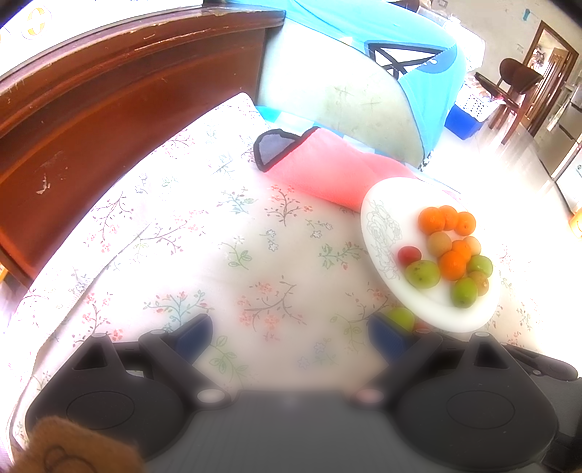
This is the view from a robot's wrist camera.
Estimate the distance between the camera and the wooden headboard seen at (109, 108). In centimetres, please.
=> 17.5
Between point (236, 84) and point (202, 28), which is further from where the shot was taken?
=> point (236, 84)
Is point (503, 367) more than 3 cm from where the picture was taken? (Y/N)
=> Y.
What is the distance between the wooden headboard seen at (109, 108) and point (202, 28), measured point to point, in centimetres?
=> 12.6
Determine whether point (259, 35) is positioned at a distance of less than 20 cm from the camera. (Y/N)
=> N.
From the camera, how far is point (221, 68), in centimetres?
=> 28.6
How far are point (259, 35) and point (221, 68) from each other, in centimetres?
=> 9.8
